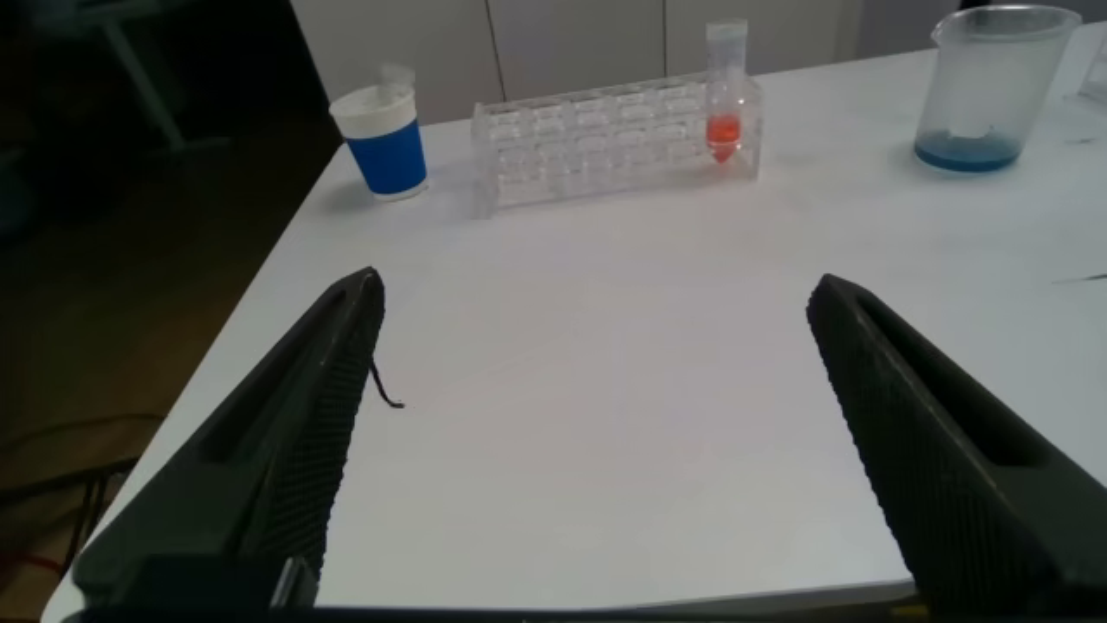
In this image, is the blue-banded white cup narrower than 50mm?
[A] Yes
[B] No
B

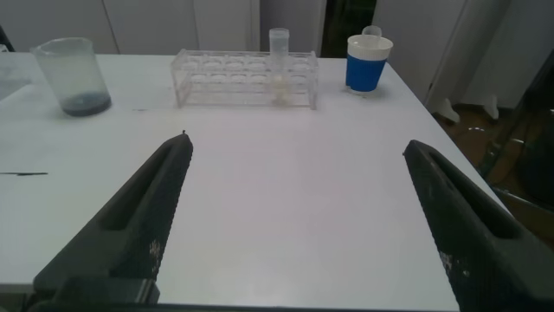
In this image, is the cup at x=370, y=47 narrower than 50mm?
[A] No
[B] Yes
A

